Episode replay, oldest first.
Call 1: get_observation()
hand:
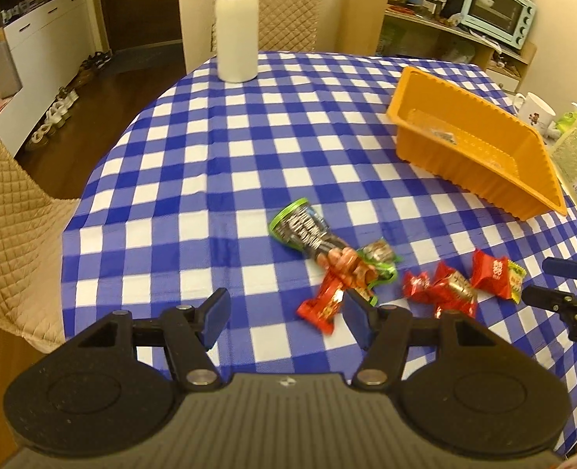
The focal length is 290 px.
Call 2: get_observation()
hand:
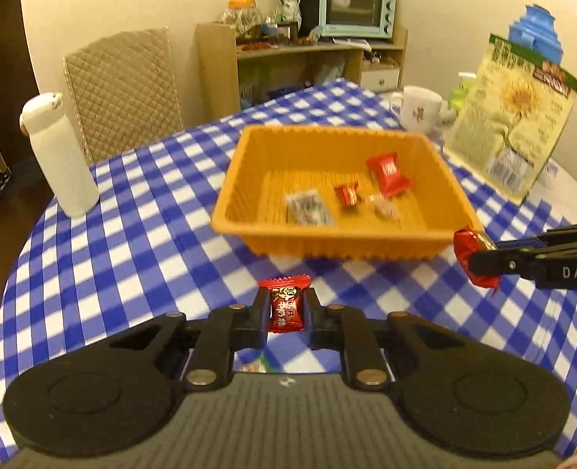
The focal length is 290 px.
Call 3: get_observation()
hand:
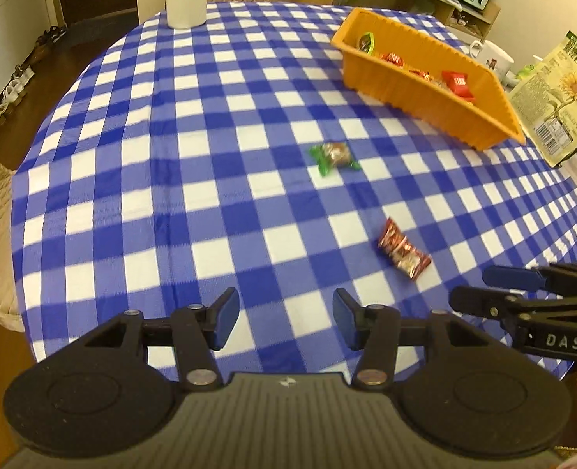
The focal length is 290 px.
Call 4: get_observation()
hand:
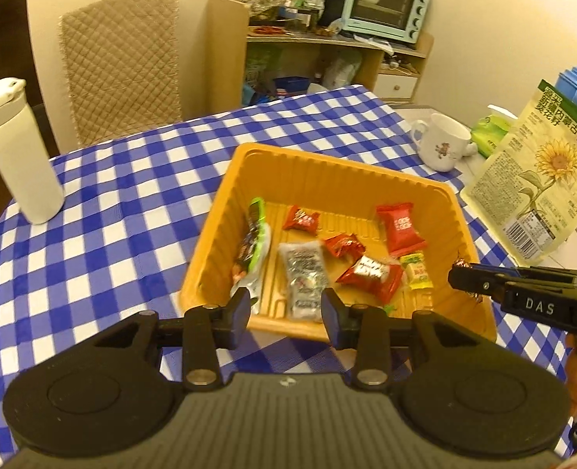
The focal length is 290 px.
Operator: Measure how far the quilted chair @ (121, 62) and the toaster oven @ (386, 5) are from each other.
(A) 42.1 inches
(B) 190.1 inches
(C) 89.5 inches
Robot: (A)
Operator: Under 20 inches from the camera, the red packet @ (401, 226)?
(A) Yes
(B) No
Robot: (A)
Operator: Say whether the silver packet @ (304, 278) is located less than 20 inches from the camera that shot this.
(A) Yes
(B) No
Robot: (A)
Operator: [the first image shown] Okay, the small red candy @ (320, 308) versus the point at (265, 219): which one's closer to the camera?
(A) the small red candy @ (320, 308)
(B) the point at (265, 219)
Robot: (A)
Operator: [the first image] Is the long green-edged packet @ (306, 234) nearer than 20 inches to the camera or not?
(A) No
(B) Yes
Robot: (B)
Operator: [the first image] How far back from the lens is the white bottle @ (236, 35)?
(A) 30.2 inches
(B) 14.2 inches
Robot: (B)
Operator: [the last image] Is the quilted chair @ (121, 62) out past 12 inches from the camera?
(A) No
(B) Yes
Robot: (B)
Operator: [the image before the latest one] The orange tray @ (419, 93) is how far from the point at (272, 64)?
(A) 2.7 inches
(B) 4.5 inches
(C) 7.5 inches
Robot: (C)
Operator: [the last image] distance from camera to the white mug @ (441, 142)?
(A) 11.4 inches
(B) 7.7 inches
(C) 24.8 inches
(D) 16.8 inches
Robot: (D)
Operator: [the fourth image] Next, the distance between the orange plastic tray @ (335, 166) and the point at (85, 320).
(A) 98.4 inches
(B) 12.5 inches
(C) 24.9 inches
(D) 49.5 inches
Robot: (B)
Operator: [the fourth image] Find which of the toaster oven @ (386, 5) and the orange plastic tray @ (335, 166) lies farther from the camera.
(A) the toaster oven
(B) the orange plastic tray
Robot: (A)
